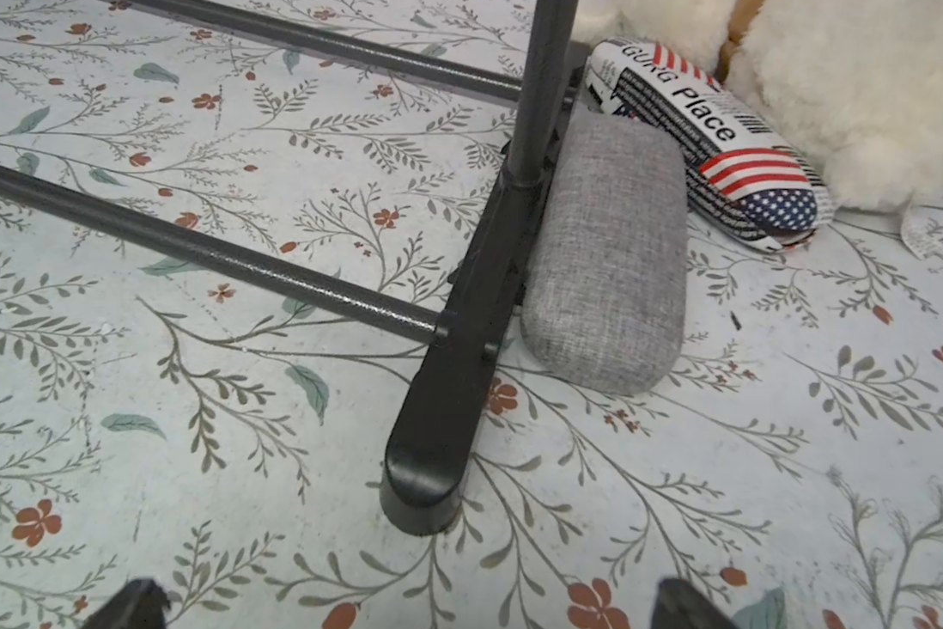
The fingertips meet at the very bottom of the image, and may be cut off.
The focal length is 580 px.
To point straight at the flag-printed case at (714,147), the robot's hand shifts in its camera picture up.
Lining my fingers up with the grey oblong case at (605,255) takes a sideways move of 0.078 meters right.
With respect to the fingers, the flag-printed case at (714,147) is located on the right.
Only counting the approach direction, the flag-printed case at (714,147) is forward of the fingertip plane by 0.229 meters.
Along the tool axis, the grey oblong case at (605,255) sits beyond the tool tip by 0.150 meters.
